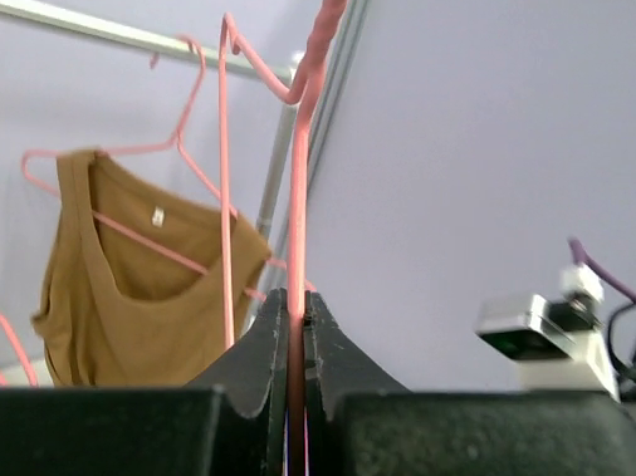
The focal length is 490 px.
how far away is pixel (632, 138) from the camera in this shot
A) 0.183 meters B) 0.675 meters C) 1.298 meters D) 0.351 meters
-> B
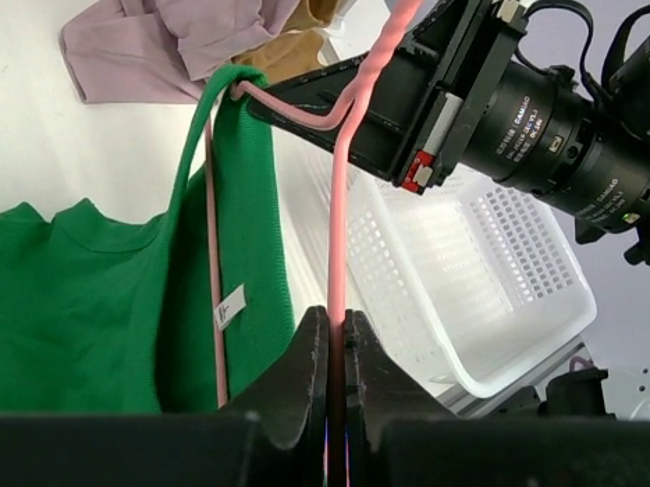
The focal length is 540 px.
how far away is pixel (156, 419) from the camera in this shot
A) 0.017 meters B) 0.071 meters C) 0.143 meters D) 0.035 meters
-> D
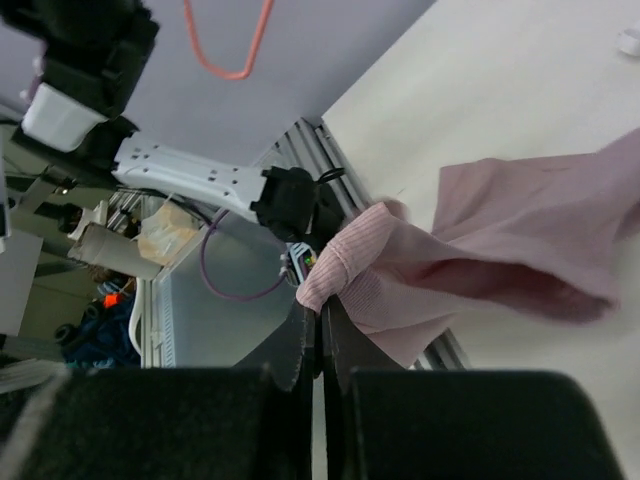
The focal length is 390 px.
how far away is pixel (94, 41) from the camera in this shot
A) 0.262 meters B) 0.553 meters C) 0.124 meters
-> A
